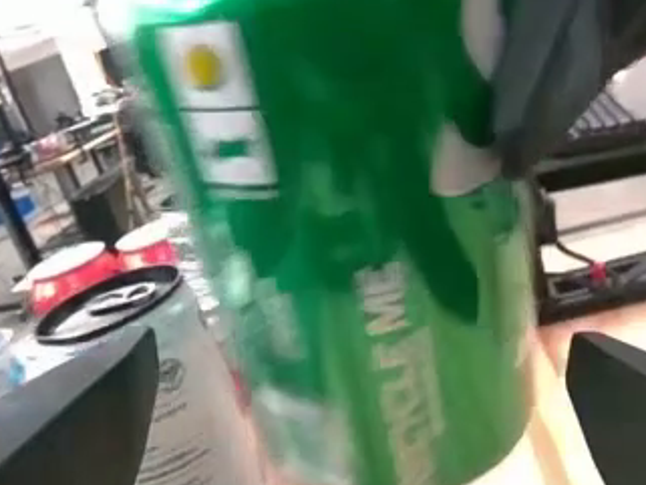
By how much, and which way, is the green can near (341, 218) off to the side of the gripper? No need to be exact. left: 5 millimeters
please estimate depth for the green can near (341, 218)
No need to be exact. roughly 91 millimeters
